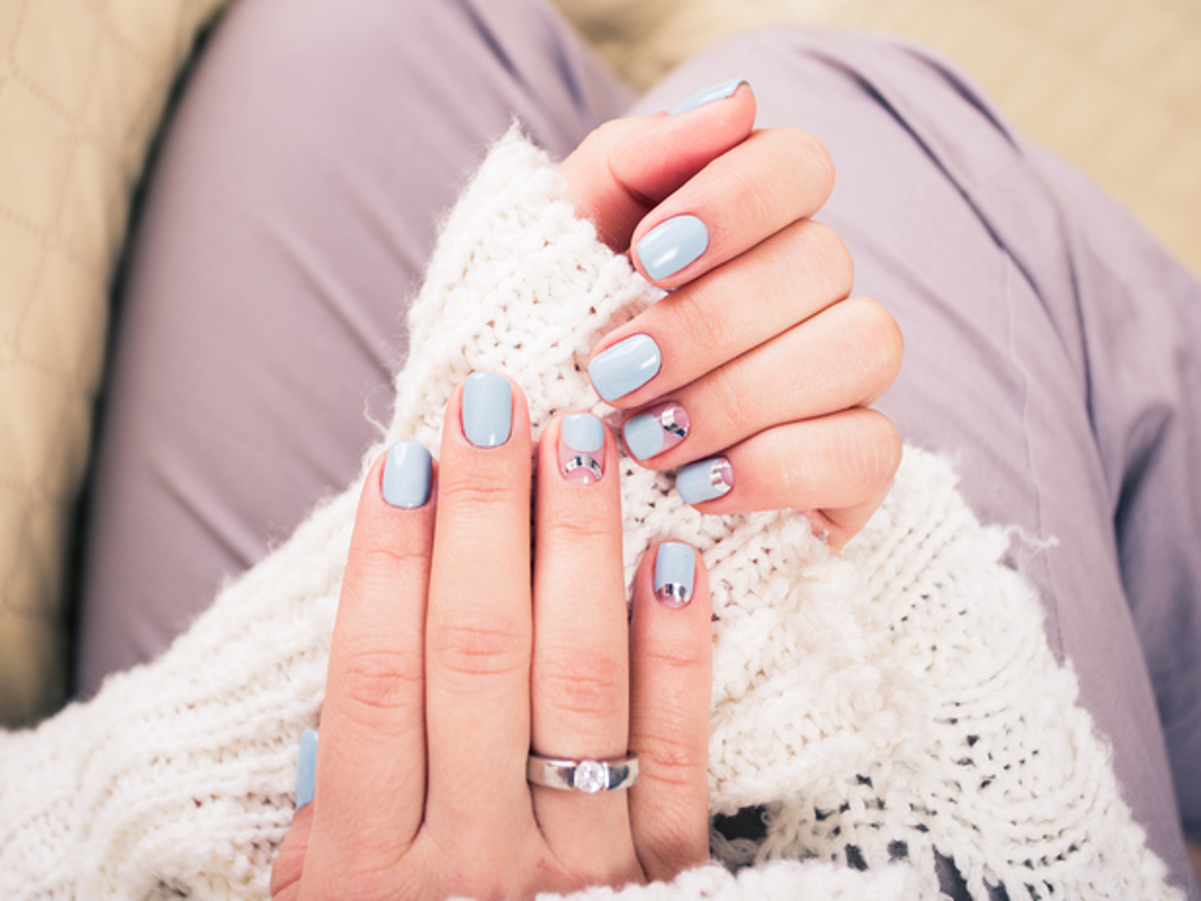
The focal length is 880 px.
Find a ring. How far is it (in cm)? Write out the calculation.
Pixel: (582, 773)
Edges: (528, 773), (639, 775)
Apparent size = sqrt((639 - 528)**2 + (775 - 773)**2) = 111 px
Physical size ~ 2.0 cm
Distance from the camera = focal length * physical size / apparent size = 880 * 2.0 / 111 = 15.9 cm
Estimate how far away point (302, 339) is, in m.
0.23
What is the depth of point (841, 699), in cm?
16.8
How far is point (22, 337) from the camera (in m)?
0.21
